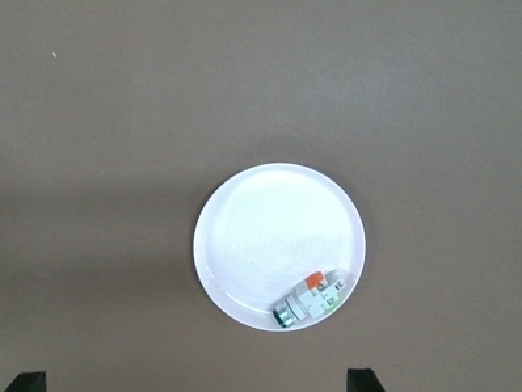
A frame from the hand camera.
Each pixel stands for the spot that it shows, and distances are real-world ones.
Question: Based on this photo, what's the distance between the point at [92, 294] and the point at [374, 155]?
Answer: 0.349 m

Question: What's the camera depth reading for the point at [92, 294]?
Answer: 0.563 m

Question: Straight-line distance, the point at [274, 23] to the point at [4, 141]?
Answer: 0.321 m

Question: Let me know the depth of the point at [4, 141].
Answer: 0.540 m

